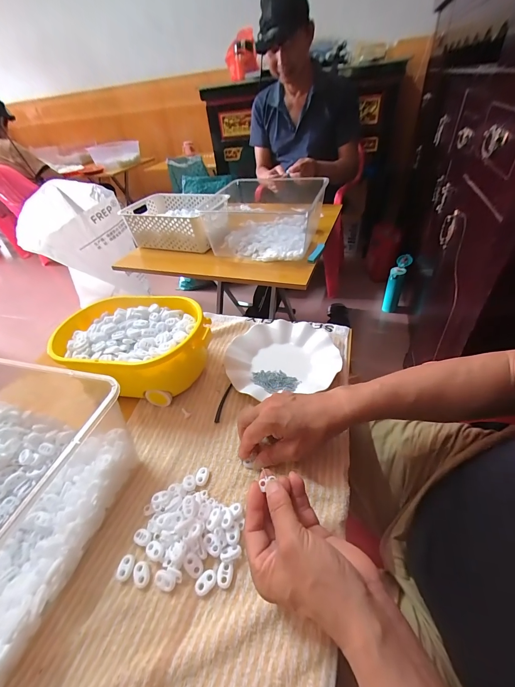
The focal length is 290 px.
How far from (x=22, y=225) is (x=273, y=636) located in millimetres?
1468

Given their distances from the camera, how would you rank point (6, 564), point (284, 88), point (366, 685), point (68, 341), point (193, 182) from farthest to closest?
point (193, 182) > point (284, 88) > point (68, 341) > point (6, 564) > point (366, 685)

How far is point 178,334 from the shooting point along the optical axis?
448mm

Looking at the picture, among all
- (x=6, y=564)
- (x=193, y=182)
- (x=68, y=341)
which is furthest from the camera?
(x=193, y=182)

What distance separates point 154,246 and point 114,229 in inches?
17.97

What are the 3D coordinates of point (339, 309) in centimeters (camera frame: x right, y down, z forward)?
(37.9, -15.9, 135.6)

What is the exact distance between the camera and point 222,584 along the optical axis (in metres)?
0.28

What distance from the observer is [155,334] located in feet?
1.51

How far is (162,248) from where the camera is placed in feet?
3.02

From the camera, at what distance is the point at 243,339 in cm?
52.7

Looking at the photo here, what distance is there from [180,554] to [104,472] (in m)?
0.12

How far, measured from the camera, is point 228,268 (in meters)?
0.81

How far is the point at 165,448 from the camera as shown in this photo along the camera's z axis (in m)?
0.40

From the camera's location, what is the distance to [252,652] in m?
0.25

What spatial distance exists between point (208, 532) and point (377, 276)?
1.75 m

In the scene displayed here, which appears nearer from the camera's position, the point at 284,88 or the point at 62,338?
the point at 62,338

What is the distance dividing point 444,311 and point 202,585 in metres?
1.46

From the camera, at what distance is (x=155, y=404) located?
0.46 m

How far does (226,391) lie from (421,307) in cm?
123.2

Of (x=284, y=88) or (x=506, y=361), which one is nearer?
(x=506, y=361)

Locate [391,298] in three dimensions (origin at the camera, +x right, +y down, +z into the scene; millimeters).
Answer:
(622, -211, 1355)

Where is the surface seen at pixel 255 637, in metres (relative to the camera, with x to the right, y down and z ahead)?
(-0.002, 0.260, 0.258)
